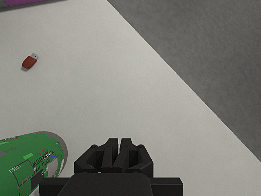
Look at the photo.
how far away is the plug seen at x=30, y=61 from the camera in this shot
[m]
~0.150 m.
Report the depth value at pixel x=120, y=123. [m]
~0.171 m.
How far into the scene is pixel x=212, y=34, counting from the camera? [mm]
~1220 mm.
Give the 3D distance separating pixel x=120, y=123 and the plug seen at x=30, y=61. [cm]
~15.9 cm.
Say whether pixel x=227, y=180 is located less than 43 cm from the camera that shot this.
Yes.
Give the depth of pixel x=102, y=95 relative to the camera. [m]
~0.172 m.
